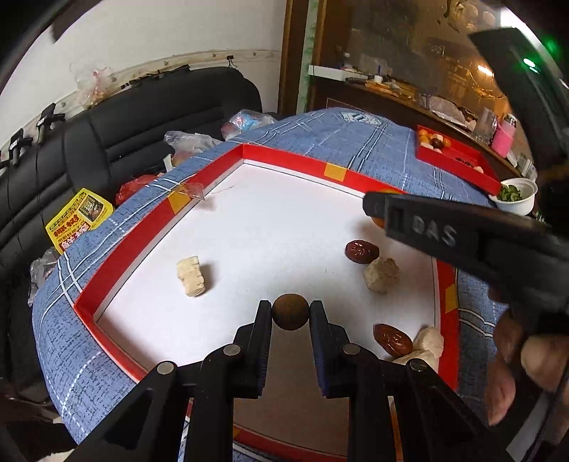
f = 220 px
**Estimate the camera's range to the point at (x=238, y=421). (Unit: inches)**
Its depth is about 3.8 in.

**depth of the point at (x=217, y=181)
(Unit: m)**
I'd say 0.233 m.

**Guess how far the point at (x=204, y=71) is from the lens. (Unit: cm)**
Roughly 77.6 cm.

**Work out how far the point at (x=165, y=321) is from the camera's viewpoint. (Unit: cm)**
Close to 13.0 cm.

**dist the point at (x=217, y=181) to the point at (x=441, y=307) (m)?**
My estimate is 0.262 m.

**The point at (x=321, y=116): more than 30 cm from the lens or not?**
yes

